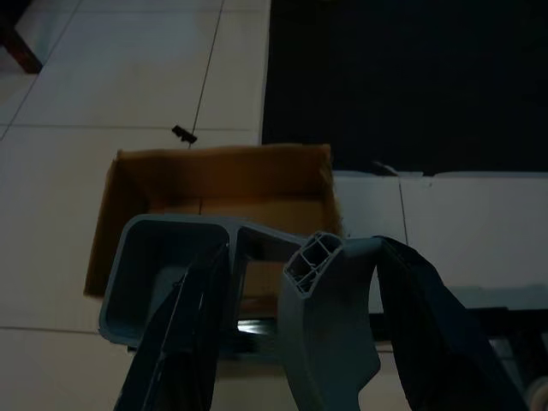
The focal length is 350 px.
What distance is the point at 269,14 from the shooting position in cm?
116.3

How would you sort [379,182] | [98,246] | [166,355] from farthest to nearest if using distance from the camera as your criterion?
[379,182]
[98,246]
[166,355]

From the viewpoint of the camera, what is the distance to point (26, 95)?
1.029m

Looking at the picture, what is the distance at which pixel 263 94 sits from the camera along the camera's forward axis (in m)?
0.992

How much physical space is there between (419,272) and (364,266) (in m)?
0.018

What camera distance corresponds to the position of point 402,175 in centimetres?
84.8

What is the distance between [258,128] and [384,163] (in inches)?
13.46

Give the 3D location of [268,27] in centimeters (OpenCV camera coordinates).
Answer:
(-1.8, -58.0, 113.0)

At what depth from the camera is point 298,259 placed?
0.090 metres

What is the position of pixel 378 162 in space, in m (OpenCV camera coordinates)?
(0.262, -0.107, 0.867)

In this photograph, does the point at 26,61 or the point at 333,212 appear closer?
the point at 333,212

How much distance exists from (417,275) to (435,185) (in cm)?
83.5

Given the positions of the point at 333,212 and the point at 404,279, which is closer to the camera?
the point at 404,279

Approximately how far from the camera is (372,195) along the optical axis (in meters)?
0.826

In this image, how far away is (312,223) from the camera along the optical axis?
78.3cm

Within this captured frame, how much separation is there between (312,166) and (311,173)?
0.024 meters

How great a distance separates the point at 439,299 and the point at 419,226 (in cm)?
77.4

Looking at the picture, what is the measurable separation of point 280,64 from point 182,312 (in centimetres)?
107.0

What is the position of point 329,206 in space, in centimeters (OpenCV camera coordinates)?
(10.7, 0.3, 67.6)

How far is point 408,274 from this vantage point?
0.082 m

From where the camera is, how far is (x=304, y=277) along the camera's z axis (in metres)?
0.086

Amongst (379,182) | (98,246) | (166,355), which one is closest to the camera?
(166,355)
